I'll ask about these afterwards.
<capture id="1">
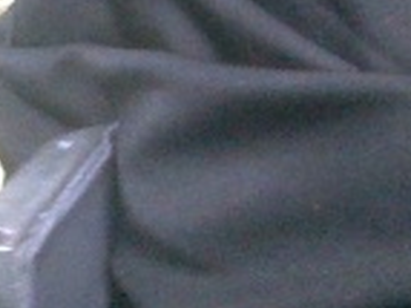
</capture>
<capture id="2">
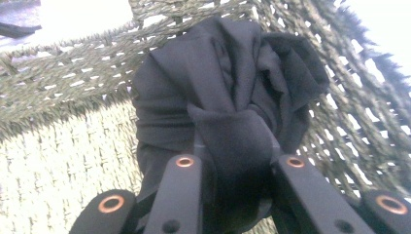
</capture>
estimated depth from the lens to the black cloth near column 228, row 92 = 4 inches.
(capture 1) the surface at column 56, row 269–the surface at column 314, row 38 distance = 2 inches.
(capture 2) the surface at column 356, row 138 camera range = 4 inches.
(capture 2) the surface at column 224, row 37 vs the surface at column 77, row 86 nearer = The surface at column 224, row 37.
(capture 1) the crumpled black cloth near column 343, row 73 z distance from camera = 3 inches.
